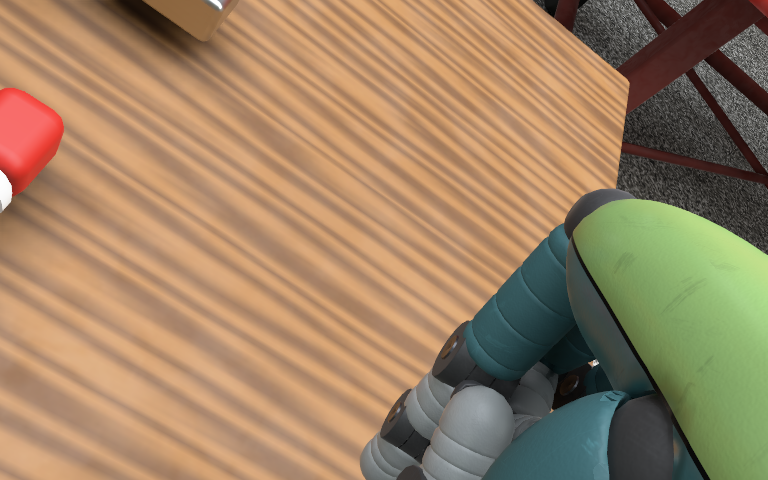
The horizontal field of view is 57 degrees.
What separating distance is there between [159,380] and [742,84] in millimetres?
2396

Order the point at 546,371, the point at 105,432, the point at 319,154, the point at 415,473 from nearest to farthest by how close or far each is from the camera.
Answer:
the point at 415,473 < the point at 546,371 < the point at 105,432 < the point at 319,154

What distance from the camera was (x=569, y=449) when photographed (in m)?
0.095

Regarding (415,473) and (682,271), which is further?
(415,473)

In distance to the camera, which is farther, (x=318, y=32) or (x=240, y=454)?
(x=318, y=32)

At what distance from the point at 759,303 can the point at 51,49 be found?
1.368ft

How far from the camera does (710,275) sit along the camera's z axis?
0.102 m

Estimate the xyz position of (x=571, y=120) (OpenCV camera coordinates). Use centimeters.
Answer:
(17.8, -11.4, 67.2)

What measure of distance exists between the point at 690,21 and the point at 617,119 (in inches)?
27.83

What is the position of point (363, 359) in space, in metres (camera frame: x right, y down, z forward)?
(-0.013, 0.073, 0.433)

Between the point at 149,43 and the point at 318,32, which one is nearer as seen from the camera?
the point at 149,43

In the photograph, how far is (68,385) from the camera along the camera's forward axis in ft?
1.110

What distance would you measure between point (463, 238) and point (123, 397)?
0.269m

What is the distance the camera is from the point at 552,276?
5.62 inches

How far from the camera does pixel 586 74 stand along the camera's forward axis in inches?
28.48

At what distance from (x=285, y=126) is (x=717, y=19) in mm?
1052

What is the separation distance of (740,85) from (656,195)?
562 millimetres

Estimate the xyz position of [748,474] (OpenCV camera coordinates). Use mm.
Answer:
(39, 25, 76)

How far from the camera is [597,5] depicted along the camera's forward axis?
2.410 meters

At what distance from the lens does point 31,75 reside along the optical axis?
0.397m

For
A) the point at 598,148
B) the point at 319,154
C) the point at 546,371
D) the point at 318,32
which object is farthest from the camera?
the point at 598,148

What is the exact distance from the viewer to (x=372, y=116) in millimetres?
529

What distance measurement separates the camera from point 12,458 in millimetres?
313
